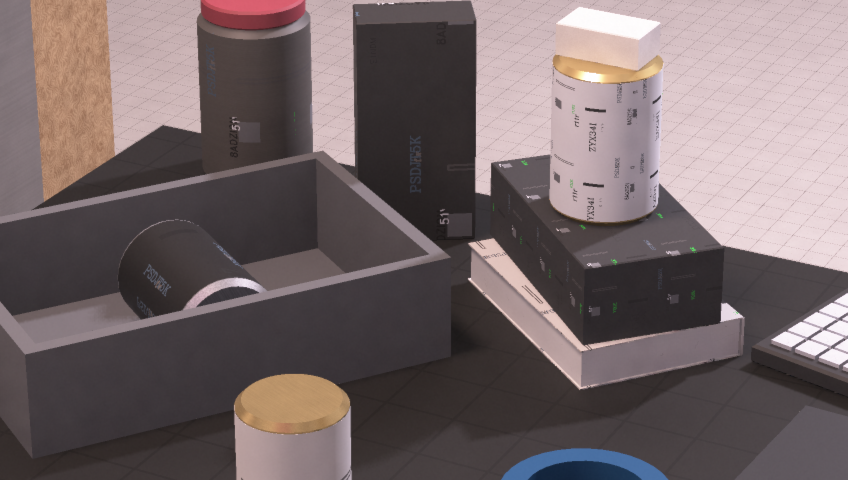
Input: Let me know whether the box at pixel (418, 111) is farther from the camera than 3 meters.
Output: no
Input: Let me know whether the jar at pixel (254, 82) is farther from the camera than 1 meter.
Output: yes
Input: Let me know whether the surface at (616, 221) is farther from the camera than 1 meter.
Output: yes
